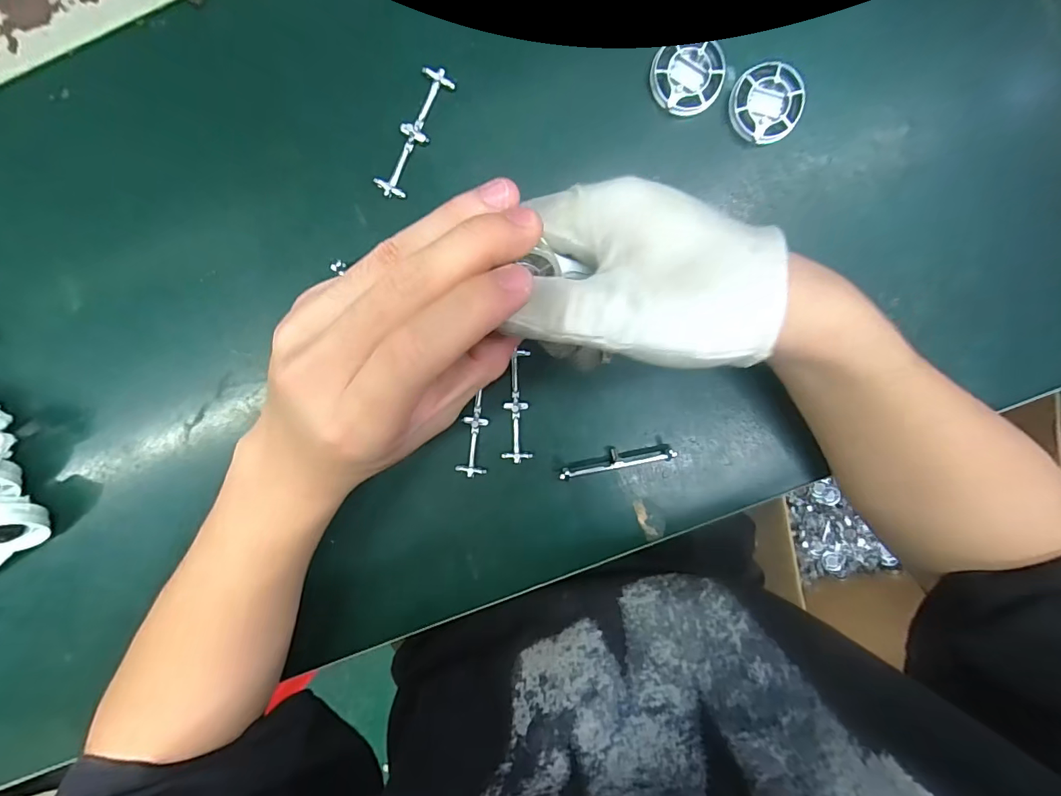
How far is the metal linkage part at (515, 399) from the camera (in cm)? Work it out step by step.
Endpoints: (515, 349), (520, 463)
Real size ≈ 7.0 cm
Apparent size = √((520 - 515)² + (463 - 349)²) = 114 px
Focal length ≈ 460 px
Distance = focal length × real size / apparent size = 460 × 7.0 / 114 = 28.2 cm
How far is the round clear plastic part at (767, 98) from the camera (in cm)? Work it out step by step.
Endpoints: (766, 61), (766, 145)
Real size ≈ 4.7 cm
Apparent size = 145 - 61 = 84 px
Distance = focal length × real size / apparent size = 460 × 4.7 / 84 = 25.7 cm
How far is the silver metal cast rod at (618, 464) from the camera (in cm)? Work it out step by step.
Endpoints: (558, 474), (677, 451)
Real size ≈ 7.6 cm
Apparent size = √((677 - 558)² + (474 - 451)²) = 121 px
Distance = focal length × real size / apparent size = 460 × 7.6 / 121 = 28.9 cm
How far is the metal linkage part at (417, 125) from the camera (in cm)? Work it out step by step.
Endpoints: (442, 67), (385, 197)
Real size ≈ 7.9 cm
Apparent size = √((442 - 385)² + (197 - 67)²) = 142 px
Distance = focal length × real size / apparent size = 460 × 7.9 / 142 = 25.6 cm
